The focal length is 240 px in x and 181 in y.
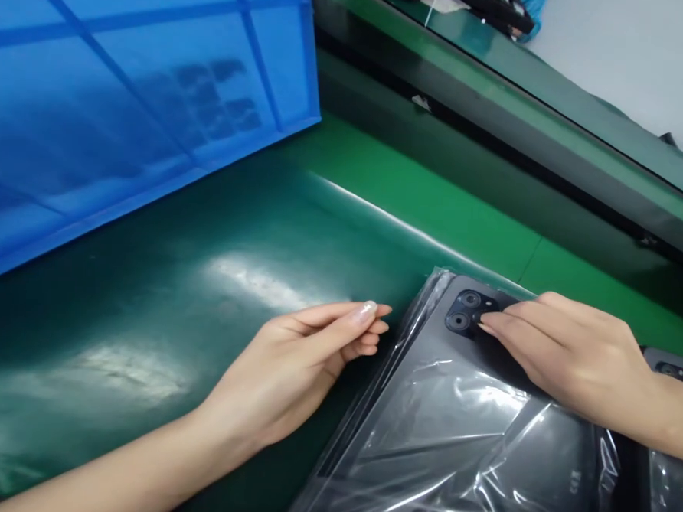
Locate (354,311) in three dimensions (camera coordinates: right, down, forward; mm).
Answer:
(10, 47, 161)

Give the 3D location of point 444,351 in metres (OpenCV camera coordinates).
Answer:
(0.066, 0.085, 0.148)

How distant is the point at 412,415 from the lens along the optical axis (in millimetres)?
135

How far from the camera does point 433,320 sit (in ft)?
0.525

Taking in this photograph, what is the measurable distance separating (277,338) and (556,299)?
0.174 metres

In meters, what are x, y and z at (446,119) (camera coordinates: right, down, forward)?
(0.189, -0.334, 0.422)

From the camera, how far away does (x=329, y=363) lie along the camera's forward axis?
0.600ft

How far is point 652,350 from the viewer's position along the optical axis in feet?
0.361

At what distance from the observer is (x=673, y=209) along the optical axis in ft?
1.163

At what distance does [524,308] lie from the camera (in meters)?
0.116

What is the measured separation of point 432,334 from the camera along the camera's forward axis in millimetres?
155

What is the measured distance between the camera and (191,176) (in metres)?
0.308

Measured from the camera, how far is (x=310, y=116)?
344 mm
